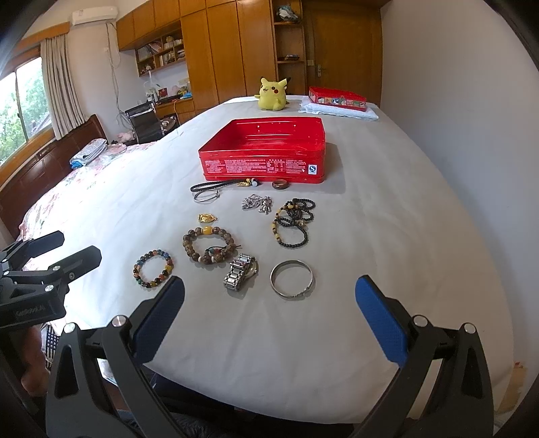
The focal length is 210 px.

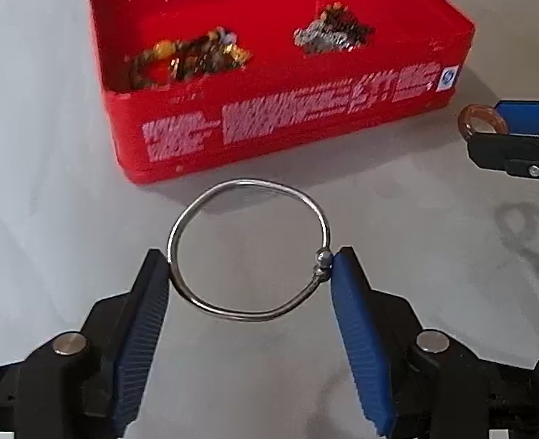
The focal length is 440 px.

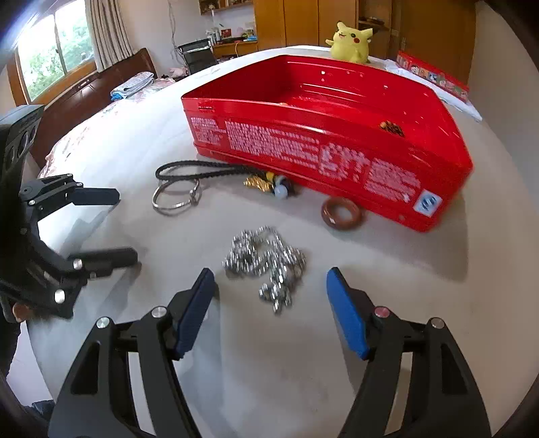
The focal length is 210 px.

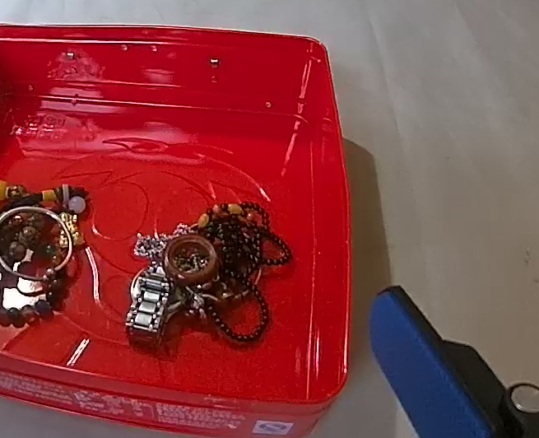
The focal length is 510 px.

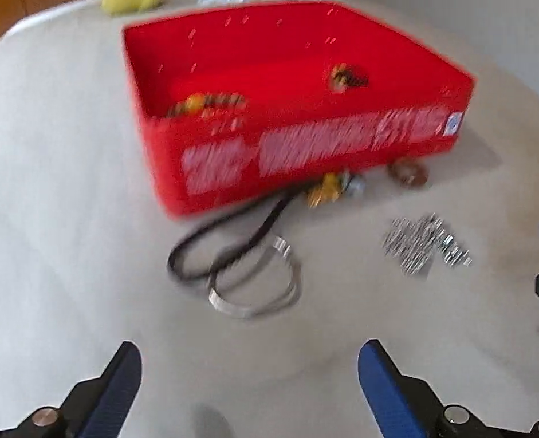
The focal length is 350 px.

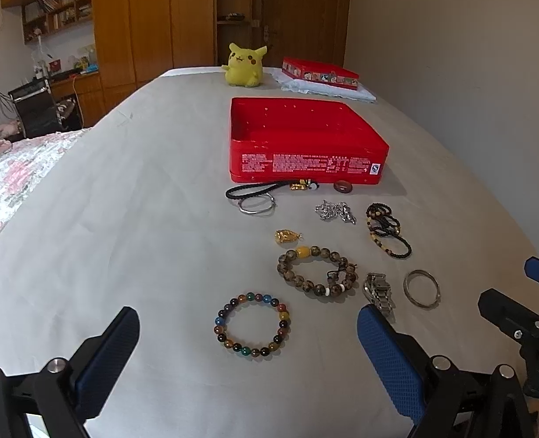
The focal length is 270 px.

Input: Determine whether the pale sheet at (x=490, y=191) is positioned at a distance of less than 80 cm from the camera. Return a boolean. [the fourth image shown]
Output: True
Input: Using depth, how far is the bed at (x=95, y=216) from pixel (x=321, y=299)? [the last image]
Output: Somewhere around 30.6 cm.
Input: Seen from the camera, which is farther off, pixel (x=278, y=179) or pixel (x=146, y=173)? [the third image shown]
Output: Pixel (x=146, y=173), by depth.
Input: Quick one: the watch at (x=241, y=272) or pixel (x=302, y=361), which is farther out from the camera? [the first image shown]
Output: I'd go with the watch at (x=241, y=272).
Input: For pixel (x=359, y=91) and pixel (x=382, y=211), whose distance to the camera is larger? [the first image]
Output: Pixel (x=359, y=91) is the more distant one.
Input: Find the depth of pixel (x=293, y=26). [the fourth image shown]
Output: Pixel (x=293, y=26) sits about 44.2 cm away.
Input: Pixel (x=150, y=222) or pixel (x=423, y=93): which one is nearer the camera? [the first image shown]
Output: Pretty sure it's pixel (x=150, y=222).
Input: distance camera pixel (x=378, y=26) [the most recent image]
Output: Looks like 166.9 cm.
